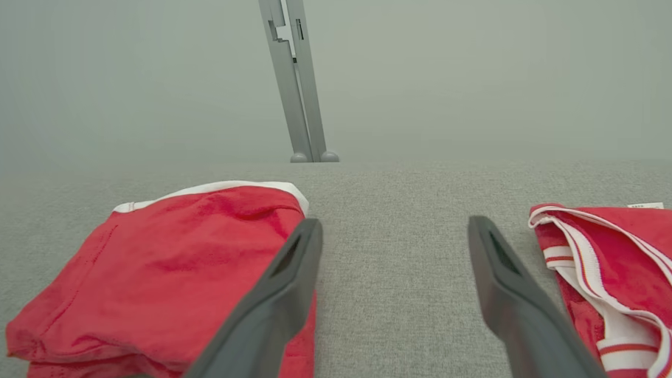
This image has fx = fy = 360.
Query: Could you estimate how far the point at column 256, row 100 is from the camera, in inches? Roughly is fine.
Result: Looks like 30 inches.
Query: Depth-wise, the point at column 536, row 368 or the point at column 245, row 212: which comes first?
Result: The point at column 536, row 368 sits closer.
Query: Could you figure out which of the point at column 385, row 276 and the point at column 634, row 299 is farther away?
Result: The point at column 385, row 276, by depth.
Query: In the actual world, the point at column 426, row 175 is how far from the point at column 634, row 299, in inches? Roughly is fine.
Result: 9 inches
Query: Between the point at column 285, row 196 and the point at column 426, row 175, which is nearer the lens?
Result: The point at column 285, row 196 is closer.
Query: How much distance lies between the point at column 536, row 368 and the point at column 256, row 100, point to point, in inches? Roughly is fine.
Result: About 30 inches, straight-line.
